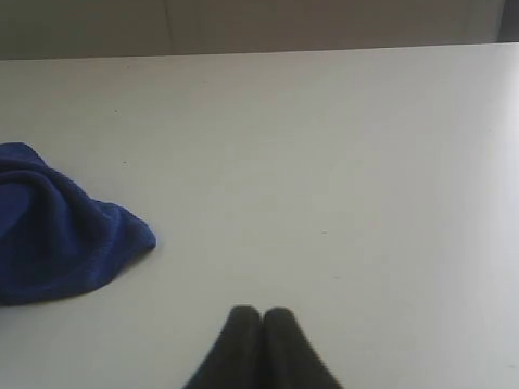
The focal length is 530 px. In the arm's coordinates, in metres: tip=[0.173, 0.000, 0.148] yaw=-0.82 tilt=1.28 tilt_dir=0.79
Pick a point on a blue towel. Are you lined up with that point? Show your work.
Blue towel: pixel (4, 218)
Where the gripper would land if lowered vertically: below the image
Gap right in the image ≈ -0.171 m
Gap up in the image ≈ 0.191 m
Image right, in the arm's axes = (cos(yaw), sin(yaw)) = (cos(-0.82), sin(-0.82)) = (0.682, -0.731)
Image up, in the arm's axes = (-sin(yaw), cos(yaw)) = (0.731, 0.682)
Move = gap right · image right + gap up · image up = -0.171 · (0.682, -0.731) + 0.191 · (0.731, 0.682) = (0.023, 0.255) m
Target = tip + move = (0.173, 0.000) + (0.023, 0.255) = (0.196, 0.255) m
Length of the move = √(0.023² + 0.255²) = 0.256 m
Lined up (within 0.02 m)? 0.256 ≥ 0.02, so no
